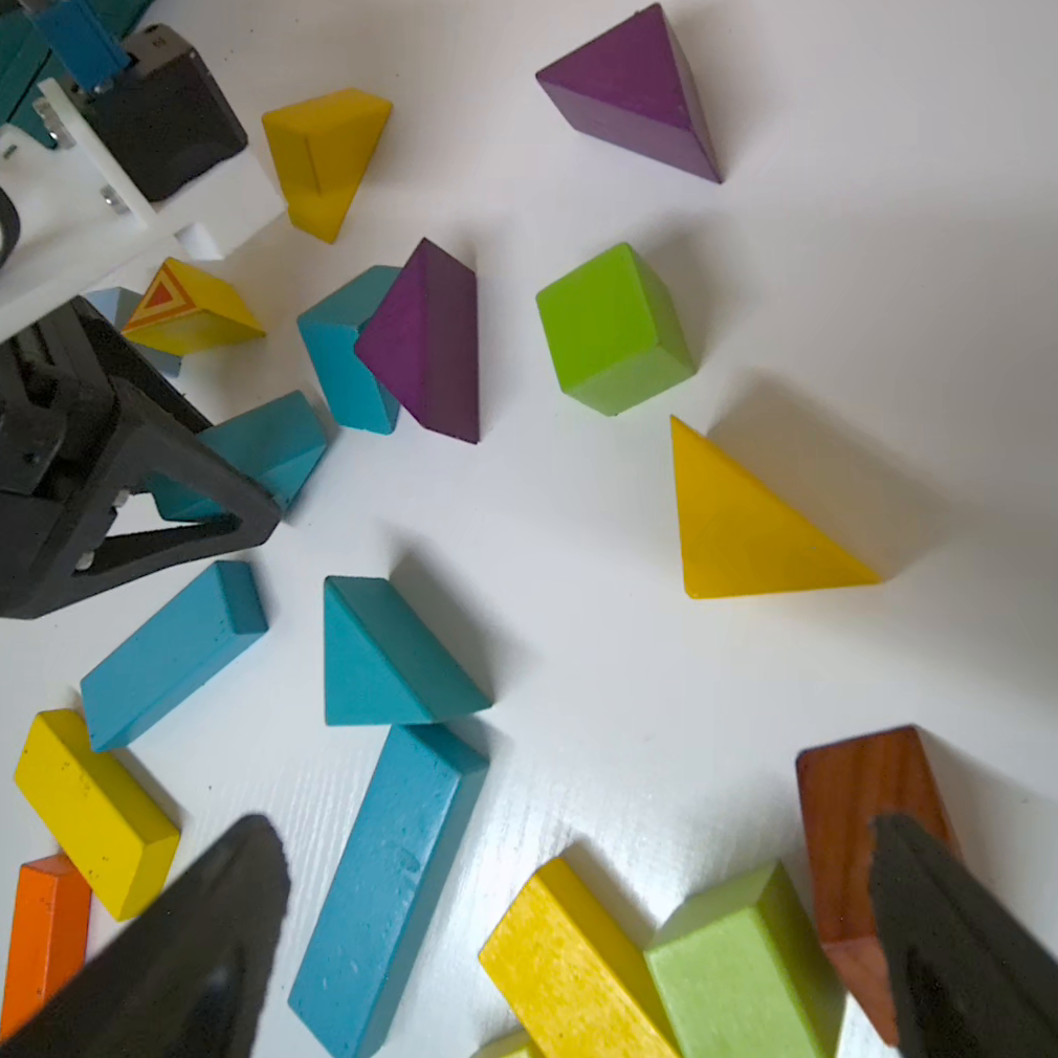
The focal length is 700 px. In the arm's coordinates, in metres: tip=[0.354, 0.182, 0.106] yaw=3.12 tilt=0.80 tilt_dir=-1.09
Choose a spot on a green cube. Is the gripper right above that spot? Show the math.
Green cube: at (612, 328)
Going straight down, the gripper lands at: (735, 749)
Gap right in the image: about -0.021 m
Gap up in the image: about 0.100 m
Image right, in the arm's axes = (cos(yaw), sin(yaw)) = (cos(3.12), sin(3.12)) = (-1.000, 0.022)
Image up, in the arm's axes = (-sin(yaw), cos(yaw)) = (-0.022, -1.000)
Move = gap right * image right + gap up * image up = -0.021 * (-1.000, 0.022) + 0.100 * (-0.022, -1.000) = (0.019, -0.100) m
Goal = tip + move = (0.354, 0.182) + (0.019, -0.100) = (0.373, 0.082) m
Distance to move = sqrt(0.019^2 + (-0.100)^2) = 0.102 m
Lined up (within 0.02 m)? 0.102 >= 0.02, so no
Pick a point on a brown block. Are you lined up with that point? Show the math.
Brown block: at (849, 824)
Going straight down, the gripper lands at: (735, 749)
Gap right in the image: about 0.027 m
Gap up in the image: about -0.010 m
Image right, in the arm's axes = (cos(yaw), sin(yaw)) = (cos(3.12), sin(3.12)) = (-1.000, 0.022)
Image up, in the arm's axes = (-sin(yaw), cos(yaw)) = (-0.022, -1.000)
Move = gap right * image right + gap up * image up = 0.027 * (-1.000, 0.022) + (-0.010) * (-0.022, -1.000) = (-0.027, 0.011) m
Goal = tip + move = (0.354, 0.182) + (-0.027, 0.011) = (0.327, 0.193) m
Distance to move = sqrt((-0.027)^2 + 0.011^2) = 0.029 m
Lined up (within 0.02 m)? 0.029 >= 0.02, so no
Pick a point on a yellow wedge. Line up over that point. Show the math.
Yellow wedge: at (751, 516)
Going straight down, the gripper lands at: (735, 749)
Gap right in the image: about 0.012 m
Gap up in the image: about 0.052 m
Image right, in the arm's axes = (cos(yaw), sin(yaw)) = (cos(3.12), sin(3.12)) = (-1.000, 0.022)
Image up, in the arm's axes = (-sin(yaw), cos(yaw)) = (-0.022, -1.000)
Move = gap right * image right + gap up * image up = 0.012 * (-1.000, 0.022) + 0.052 * (-0.022, -1.000) = (-0.013, -0.052) m
Goal = tip + move = (0.354, 0.182) + (-0.013, -0.052) = (0.341, 0.130) m
Distance to move = sqrt((-0.013)^2 + (-0.052)^2) = 0.054 m
Lined up already (within 0.02 m)? 0.054 >= 0.02, so no
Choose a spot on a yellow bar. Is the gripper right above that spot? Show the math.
Yellow bar: at (576, 976)
Going straight down, the gripper lands at: (735, 749)
Gap right in the image: about -0.040 m
Gap up in the image: about -0.053 m
Image right, in the arm's axes = (cos(yaw), sin(yaw)) = (cos(3.12), sin(3.12)) = (-1.000, 0.022)
Image up, in the arm's axes = (-sin(yaw), cos(yaw)) = (-0.022, -1.000)
Move = gap right * image right + gap up * image up = -0.040 * (-1.000, 0.022) + (-0.053) * (-0.022, -1.000) = (0.041, 0.052) m
Goal = tip + move = (0.354, 0.182) + (0.041, 0.052) = (0.395, 0.234) m
Distance to move = sqrt(0.041^2 + 0.052^2) = 0.066 m
Lined up (within 0.02 m)? 0.066 >= 0.02, so no
